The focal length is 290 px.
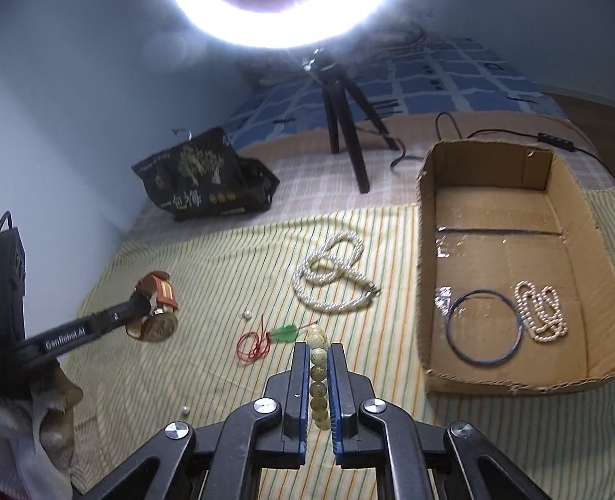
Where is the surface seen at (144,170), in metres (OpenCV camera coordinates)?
(-0.290, -0.148, 0.437)

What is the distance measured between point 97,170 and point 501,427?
0.800 metres

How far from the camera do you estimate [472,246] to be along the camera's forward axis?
25.7 centimetres

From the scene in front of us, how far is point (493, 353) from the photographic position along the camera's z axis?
0.184m

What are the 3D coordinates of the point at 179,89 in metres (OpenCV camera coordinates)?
(-0.402, -0.513, 0.728)

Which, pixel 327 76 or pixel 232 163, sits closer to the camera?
pixel 327 76

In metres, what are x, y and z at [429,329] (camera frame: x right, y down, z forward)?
(0.098, 0.062, 0.207)

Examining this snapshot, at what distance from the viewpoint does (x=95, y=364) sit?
1.160 feet

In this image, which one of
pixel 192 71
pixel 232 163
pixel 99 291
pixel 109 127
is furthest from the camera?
pixel 192 71

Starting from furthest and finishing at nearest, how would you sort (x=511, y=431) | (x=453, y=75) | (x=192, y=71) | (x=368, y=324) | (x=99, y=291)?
1. (x=192, y=71)
2. (x=453, y=75)
3. (x=99, y=291)
4. (x=368, y=324)
5. (x=511, y=431)

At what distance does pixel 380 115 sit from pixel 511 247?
1.406 feet

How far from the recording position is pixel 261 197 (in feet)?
1.376

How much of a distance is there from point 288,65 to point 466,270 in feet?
3.481

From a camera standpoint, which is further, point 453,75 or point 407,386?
point 453,75

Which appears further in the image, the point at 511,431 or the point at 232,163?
the point at 232,163

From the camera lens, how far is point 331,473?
176 millimetres

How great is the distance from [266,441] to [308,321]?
0.719 ft

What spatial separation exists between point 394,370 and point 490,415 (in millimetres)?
93

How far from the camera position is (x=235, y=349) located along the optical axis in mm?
284

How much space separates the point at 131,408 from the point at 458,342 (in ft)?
1.280

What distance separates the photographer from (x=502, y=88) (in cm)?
51.1

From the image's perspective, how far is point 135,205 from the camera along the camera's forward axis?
0.618m

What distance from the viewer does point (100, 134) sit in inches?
19.91
